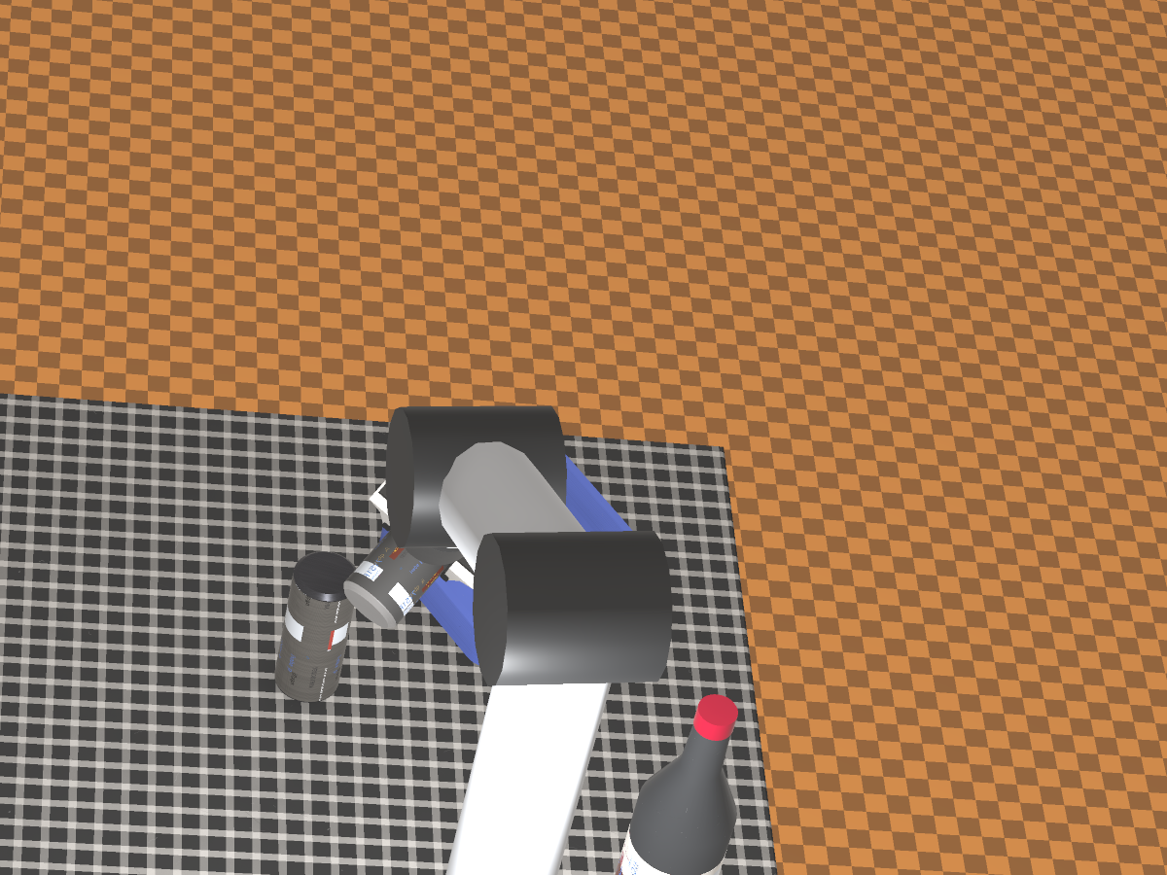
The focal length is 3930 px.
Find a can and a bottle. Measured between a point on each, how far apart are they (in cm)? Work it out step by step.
Can: at (315, 628), depth ≈ 314.0 cm
Bottle: at (687, 803), depth ≈ 292.3 cm
Difference in the image plane ≈ 31.4 cm
Depth difference = 314.0 - 292.3 = 21.7 cm
Total distance = √(difference in the image plane² + depth difference²) = √(31.4² + 21.7²) = 38.2 cm
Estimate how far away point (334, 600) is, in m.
3.12
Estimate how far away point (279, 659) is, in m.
3.19
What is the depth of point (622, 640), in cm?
259.7
